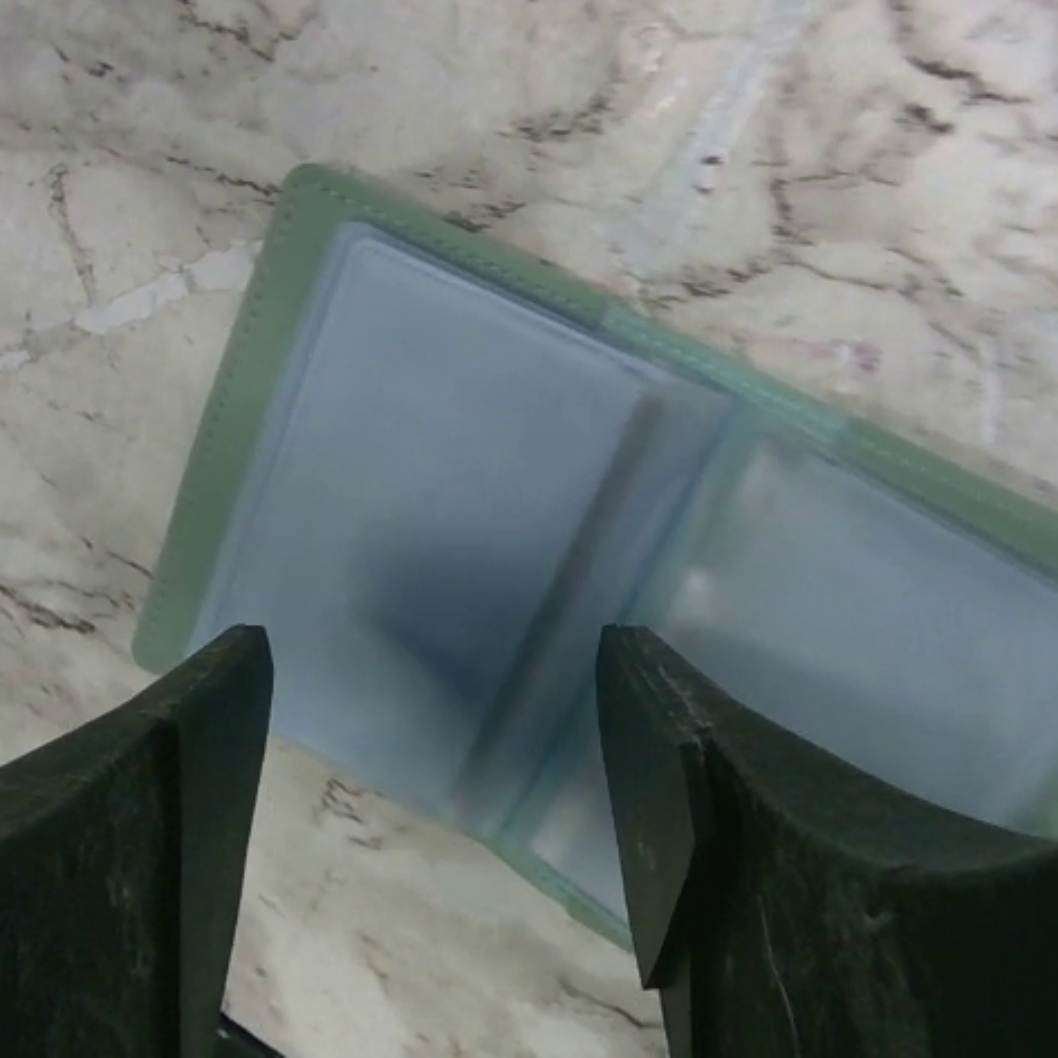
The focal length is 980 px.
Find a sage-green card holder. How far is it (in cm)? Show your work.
Location: (496, 476)
Opposite edges: (204, 416), (1046, 827)
Span in pixels = √((1046 - 204)² + (827 - 416)²) = 937 px
Physical span ≈ 16.7 cm
Depth = focal length · physical span / span in pixels = 980 · 16.7 / 937 = 17.5 cm
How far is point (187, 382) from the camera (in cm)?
18.5
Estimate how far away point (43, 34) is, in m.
0.17
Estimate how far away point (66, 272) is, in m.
0.19
